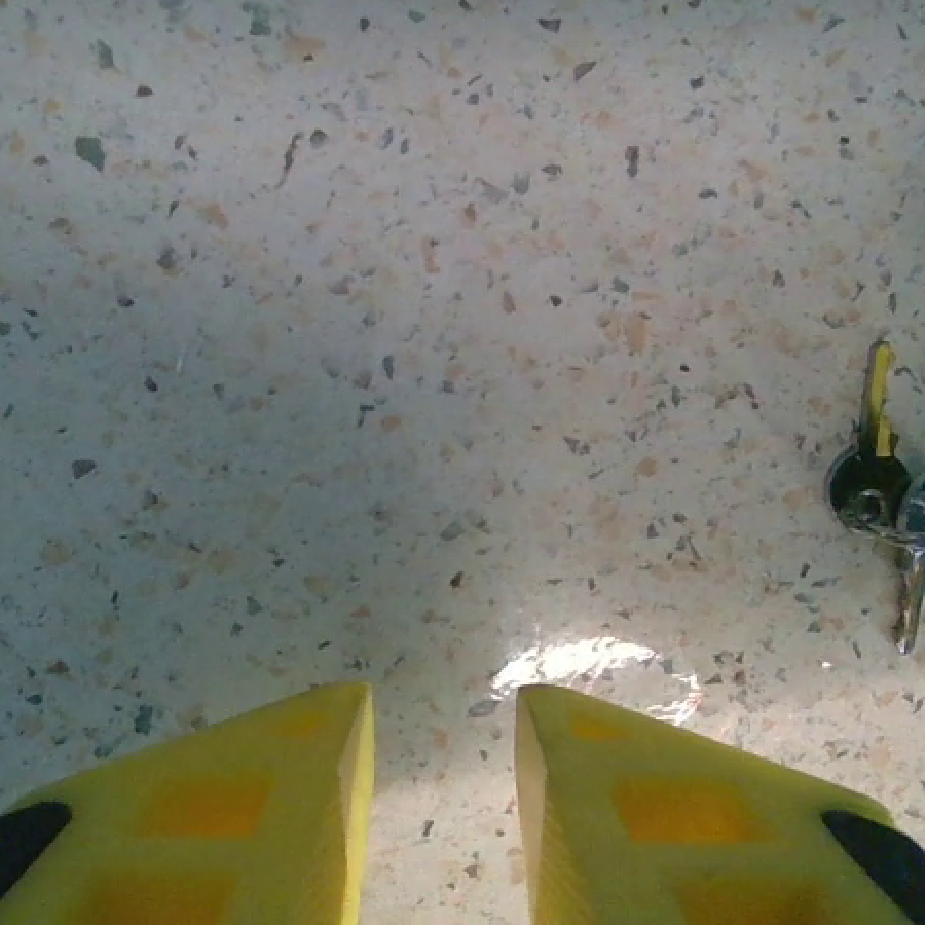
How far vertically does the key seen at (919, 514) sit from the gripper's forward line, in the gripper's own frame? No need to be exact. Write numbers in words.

up: four millimetres

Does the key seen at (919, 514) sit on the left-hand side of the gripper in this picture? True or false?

false

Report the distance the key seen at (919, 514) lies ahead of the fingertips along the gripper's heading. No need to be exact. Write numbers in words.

forty millimetres

